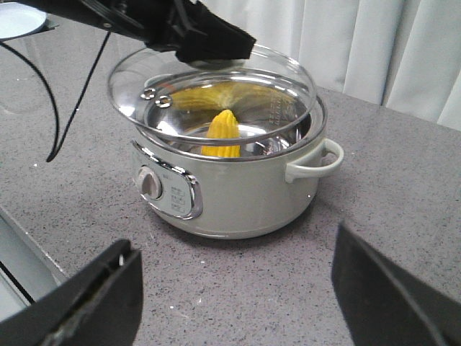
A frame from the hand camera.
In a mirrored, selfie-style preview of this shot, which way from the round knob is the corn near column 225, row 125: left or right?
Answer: left
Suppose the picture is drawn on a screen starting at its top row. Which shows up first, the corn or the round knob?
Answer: the corn
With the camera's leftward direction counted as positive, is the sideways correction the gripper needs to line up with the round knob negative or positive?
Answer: positive
